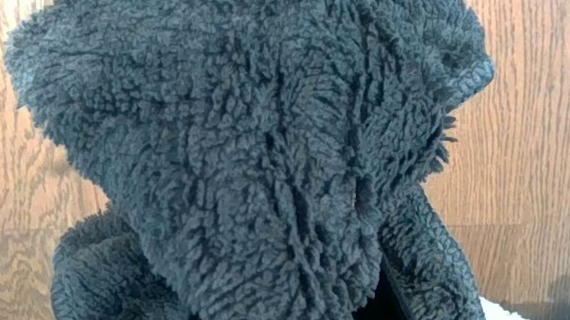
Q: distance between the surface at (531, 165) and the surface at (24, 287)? 0.452 metres
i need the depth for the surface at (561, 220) 0.532 metres
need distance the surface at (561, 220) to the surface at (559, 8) 0.179 metres
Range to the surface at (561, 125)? 0.503 metres
